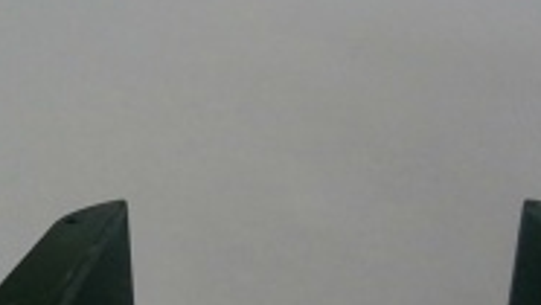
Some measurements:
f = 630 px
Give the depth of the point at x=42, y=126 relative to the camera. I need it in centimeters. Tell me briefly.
In camera coordinates, the point at x=42, y=126 has a depth of 22.4 cm.
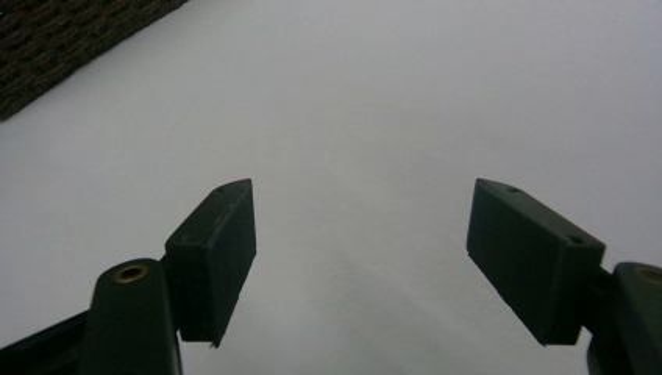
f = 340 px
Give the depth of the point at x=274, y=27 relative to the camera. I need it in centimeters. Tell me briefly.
In camera coordinates, the point at x=274, y=27 has a depth of 29.2 cm.
